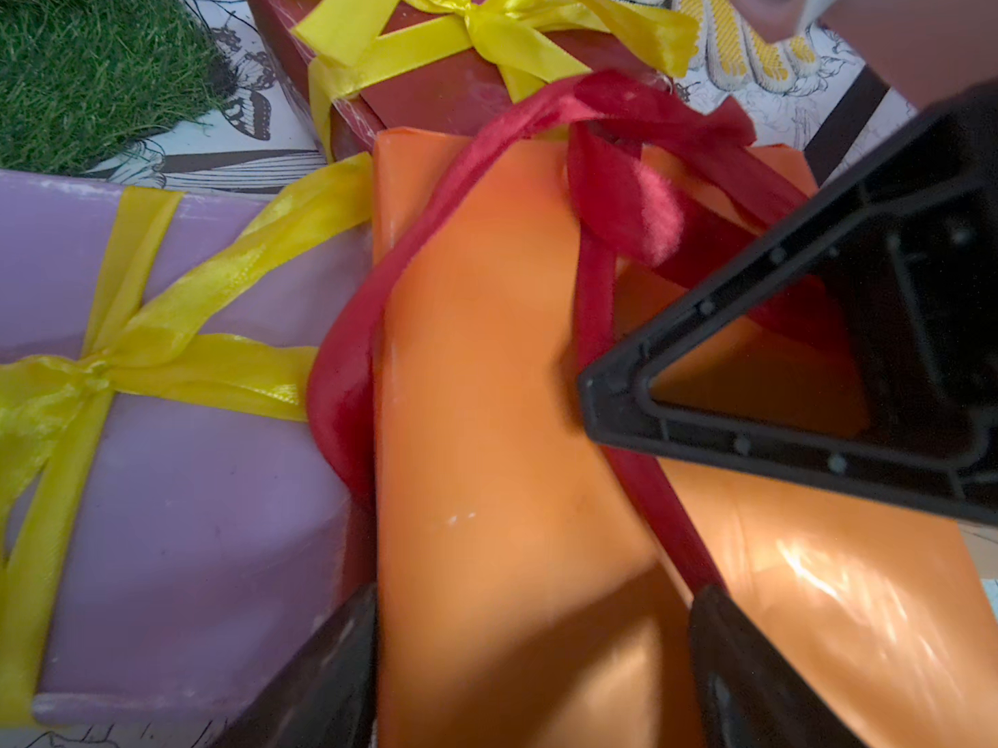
On which side should I place a label so it sits over the lilac box at column 221, row 547, right or left?
Answer:
Left
Which vertical edge of the frame is the closest one to the lilac box at column 221, row 547, left or right?
Answer:
Left
